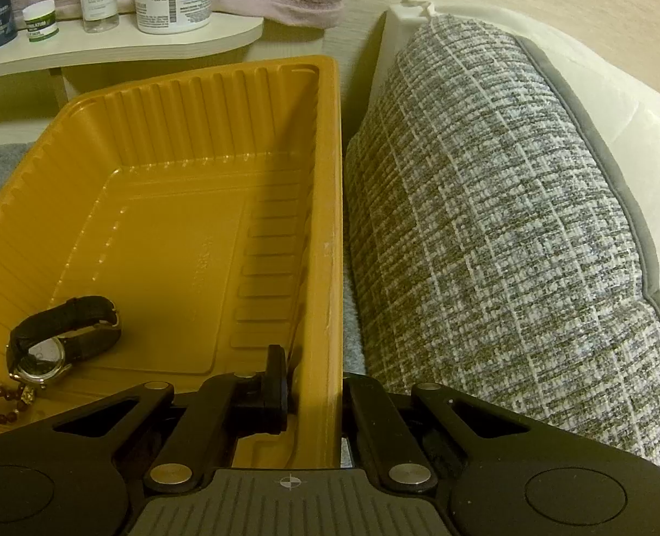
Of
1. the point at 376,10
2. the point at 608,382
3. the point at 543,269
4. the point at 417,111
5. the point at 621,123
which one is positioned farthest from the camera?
the point at 376,10

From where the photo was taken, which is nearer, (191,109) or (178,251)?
(178,251)

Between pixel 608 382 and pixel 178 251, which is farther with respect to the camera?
pixel 178 251

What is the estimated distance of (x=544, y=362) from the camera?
142mm

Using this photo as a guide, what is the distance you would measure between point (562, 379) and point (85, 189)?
0.309 meters

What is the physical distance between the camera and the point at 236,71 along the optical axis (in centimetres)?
24.4

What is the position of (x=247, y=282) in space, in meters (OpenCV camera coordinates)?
(-0.042, 0.008, 0.207)

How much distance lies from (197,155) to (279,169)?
0.071 m

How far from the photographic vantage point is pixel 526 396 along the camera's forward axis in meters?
0.143

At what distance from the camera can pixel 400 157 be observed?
0.727ft

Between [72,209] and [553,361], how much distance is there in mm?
293

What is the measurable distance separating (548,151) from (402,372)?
0.127 meters

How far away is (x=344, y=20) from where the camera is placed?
1.141ft

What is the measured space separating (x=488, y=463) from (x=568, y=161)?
0.157 m

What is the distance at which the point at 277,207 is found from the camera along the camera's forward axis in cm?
23.6

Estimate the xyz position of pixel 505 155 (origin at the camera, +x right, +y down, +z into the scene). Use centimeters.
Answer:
(8.3, -5.2, 17.3)

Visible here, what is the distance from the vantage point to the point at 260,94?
0.255 metres

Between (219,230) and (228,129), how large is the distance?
82mm

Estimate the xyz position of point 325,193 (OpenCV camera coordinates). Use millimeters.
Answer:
(-1, -27, 145)

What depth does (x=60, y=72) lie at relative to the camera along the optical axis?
244 millimetres

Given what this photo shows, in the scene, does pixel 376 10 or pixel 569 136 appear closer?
pixel 569 136

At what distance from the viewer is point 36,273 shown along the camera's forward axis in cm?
19.0

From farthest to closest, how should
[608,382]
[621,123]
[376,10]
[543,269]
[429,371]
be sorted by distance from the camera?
[376,10] > [621,123] > [429,371] > [543,269] > [608,382]
